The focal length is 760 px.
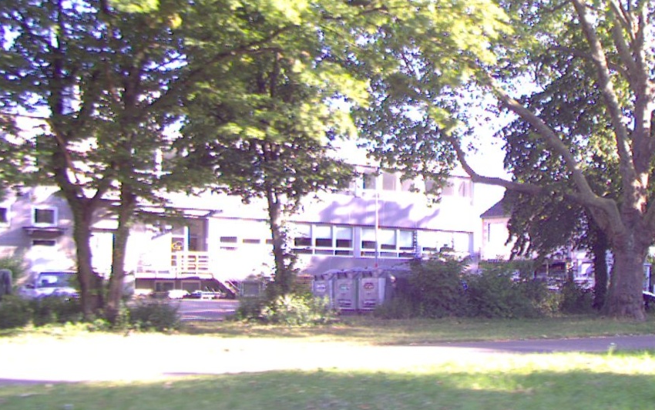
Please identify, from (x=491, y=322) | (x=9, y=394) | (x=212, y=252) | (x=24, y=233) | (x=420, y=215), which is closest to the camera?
(x=9, y=394)

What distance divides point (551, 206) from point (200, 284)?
2036cm

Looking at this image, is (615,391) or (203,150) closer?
(615,391)

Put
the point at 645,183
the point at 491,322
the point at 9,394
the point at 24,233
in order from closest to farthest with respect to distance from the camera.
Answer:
the point at 9,394
the point at 491,322
the point at 645,183
the point at 24,233

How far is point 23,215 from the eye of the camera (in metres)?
35.6

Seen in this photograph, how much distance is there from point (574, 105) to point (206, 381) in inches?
828

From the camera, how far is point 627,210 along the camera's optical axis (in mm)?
22562

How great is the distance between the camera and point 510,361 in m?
10.2

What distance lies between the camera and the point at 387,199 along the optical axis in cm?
4473

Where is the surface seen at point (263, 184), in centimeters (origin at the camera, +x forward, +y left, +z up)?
(2075, 167, 50)

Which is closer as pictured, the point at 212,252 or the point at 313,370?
the point at 313,370

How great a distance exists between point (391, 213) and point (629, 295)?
76.5 ft

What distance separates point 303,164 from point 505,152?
9.13 meters

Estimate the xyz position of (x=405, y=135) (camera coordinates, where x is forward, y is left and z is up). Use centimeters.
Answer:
(2978, -308, 259)

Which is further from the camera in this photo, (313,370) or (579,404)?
(313,370)

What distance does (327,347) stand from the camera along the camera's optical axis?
12.8m

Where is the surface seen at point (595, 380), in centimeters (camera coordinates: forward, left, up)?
(902, -332, -208)

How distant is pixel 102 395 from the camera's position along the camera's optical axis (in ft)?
24.6

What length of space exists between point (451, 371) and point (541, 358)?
6.66 feet

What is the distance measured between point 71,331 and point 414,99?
27.0 feet

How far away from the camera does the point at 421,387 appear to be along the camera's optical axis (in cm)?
817

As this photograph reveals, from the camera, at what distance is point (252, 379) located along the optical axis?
28.3 ft

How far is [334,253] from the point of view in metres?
43.0
